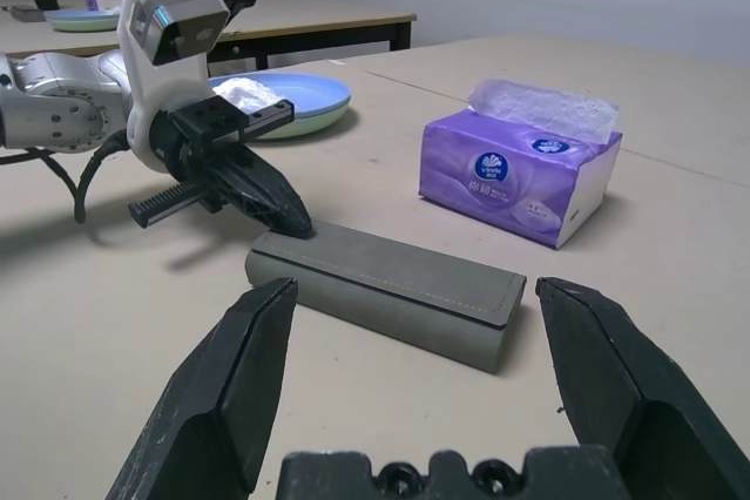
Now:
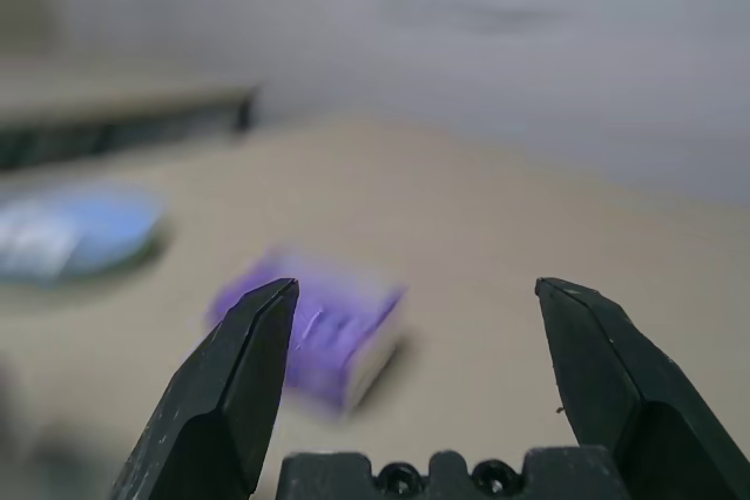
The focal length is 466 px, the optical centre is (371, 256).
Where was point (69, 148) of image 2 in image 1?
[260, 53]
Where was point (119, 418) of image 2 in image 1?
[345, 214]
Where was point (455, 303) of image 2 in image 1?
[679, 170]
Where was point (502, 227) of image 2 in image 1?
[731, 114]
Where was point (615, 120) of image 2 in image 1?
out of view
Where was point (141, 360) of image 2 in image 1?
[356, 180]
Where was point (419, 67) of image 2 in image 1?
out of view
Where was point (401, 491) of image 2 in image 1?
on the gripper
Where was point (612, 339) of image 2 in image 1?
on the gripper
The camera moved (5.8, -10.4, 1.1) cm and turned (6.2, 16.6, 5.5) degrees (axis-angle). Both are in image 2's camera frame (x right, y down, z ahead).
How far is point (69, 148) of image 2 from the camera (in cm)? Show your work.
Match in image 1: (260, 53)
Lens distortion: small
With the camera's turn undone = (260, 53) rotated by (-6.2, -16.6, -5.5) degrees = (91, 109)
Parallax in y = 109 - 148 = -39 px
Pixels from centre = 109 - 256 = -147 px
Depth = (focal length * move down - pixels from centre * move ahead) / parallax = (466 * (-10.4) - (-147) * 1.1) / (-39) = (-4846.4 - (-161.7)) / (-39) = -4684.7 / (-39) = 120.1 cm
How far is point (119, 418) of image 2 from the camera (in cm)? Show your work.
Match in image 1: (345, 214)
Lens distortion: small
With the camera's turn undone = (345, 214) rotated by (-6.2, -16.6, -5.5) degrees = (202, 273)
Parallax in y = 273 - 418 = -145 px
Pixels from centre = 273 - 256 = 17 px
Depth = (focal length * move down - pixels from centre * move ahead) / parallax = (466 * (-10.4) - 17 * 1.1) / (-145) = (-4846.4 - 18.7) / (-145) = -4865.1 / (-145) = 33.6 cm
